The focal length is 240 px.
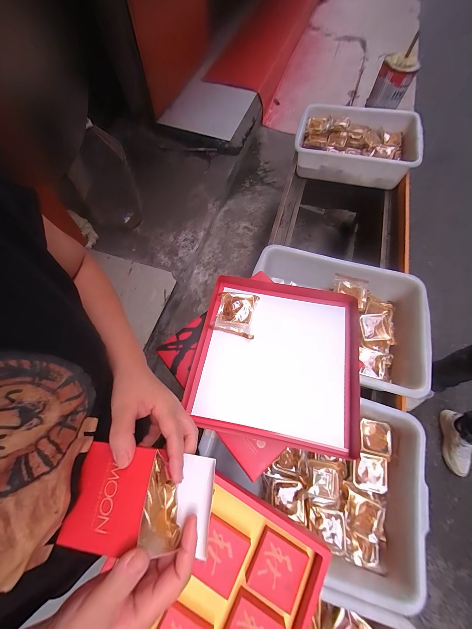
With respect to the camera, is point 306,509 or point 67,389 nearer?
point 67,389

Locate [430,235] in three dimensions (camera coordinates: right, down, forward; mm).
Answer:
(1330, -541, 1633)

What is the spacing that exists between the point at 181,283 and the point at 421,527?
117.7cm

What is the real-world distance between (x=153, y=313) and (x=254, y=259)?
0.689 meters

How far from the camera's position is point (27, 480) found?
0.184 m

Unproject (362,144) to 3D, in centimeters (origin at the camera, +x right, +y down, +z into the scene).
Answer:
(59.0, -79.2, 111.2)

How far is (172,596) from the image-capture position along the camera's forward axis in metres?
0.206

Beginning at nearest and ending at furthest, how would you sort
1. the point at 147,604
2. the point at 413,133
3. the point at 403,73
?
the point at 147,604 < the point at 413,133 < the point at 403,73

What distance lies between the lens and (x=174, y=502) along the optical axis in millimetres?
250

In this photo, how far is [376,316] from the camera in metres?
0.719

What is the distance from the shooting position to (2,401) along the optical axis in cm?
17.7

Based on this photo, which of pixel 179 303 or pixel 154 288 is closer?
pixel 154 288

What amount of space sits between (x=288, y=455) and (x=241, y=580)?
0.862 feet

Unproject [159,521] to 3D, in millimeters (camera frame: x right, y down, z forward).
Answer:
(-75, 203, 234)

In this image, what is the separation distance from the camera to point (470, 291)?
4.560 feet

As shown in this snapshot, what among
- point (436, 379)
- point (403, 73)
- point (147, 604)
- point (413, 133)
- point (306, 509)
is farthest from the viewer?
point (403, 73)

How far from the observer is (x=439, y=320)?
56.80 inches

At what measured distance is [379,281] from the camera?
76.6 centimetres

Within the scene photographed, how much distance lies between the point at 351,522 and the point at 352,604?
13.6 centimetres

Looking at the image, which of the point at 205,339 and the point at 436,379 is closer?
the point at 205,339

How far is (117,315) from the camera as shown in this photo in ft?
1.130

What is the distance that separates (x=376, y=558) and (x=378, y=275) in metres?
0.725

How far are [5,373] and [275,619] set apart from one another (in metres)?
0.579
